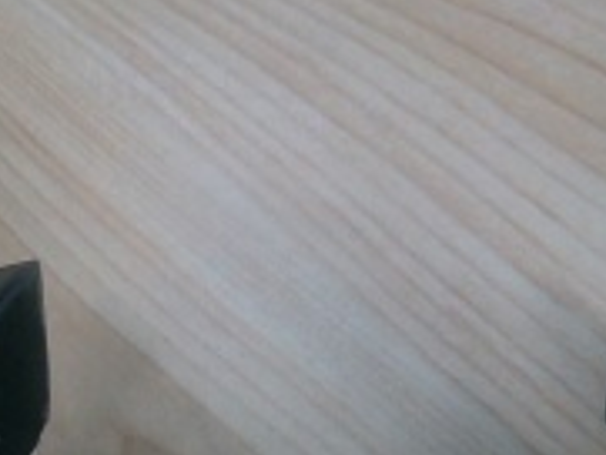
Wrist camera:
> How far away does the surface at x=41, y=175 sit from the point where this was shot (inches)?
5.8 inches
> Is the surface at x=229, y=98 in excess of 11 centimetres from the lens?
Yes
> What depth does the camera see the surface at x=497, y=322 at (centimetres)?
12.8 centimetres
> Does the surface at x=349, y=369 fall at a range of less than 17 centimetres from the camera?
Yes
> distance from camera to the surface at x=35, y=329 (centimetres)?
9.0 centimetres
